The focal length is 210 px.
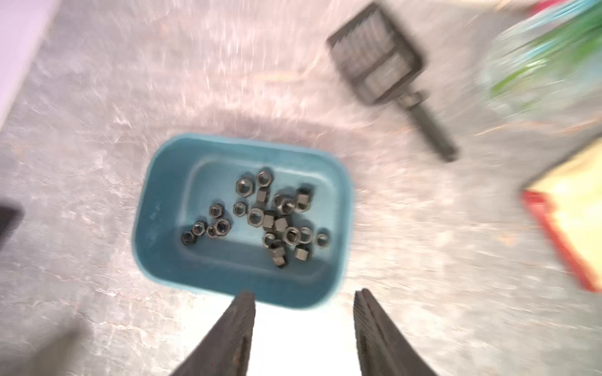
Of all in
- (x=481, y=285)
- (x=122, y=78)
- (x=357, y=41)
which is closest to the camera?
(x=481, y=285)

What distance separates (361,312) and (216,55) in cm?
37.9

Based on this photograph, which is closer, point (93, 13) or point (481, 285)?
point (481, 285)

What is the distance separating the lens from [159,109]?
1.083ft

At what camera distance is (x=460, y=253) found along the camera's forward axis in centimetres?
26.8

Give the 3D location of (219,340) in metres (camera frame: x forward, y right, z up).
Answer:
(0.066, -0.026, -0.046)

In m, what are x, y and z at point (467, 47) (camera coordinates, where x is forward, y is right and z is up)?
(0.302, 0.239, 0.183)

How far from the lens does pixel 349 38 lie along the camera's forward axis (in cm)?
31.8

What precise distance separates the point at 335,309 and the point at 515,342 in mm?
214

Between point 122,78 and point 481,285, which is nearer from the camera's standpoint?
point 481,285

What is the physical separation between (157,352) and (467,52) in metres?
0.581

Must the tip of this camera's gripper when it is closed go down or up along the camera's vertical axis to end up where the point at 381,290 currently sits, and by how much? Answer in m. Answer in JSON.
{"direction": "down", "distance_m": 0.077}

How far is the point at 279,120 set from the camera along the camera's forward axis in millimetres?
311

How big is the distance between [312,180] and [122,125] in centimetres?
31.2

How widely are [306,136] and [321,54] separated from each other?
121mm

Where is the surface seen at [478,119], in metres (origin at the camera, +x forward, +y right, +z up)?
(0.287, 0.242, 0.082)

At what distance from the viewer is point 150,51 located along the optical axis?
0.344 m

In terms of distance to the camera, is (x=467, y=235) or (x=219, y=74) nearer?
(x=467, y=235)

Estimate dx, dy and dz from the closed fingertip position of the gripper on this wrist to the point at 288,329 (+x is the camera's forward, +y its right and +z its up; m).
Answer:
(0.178, -0.017, -0.126)

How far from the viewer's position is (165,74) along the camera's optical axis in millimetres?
337

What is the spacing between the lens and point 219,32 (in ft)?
1.110

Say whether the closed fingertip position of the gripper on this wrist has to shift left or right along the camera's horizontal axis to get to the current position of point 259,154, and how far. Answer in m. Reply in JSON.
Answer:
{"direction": "left", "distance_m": 0.055}

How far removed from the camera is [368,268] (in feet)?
0.903

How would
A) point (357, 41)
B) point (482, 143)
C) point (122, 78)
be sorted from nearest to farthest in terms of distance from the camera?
1. point (482, 143)
2. point (357, 41)
3. point (122, 78)

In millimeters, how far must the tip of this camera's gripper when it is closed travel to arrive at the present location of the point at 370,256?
206

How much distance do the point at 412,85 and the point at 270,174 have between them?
0.233m

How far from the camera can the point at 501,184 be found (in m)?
0.275
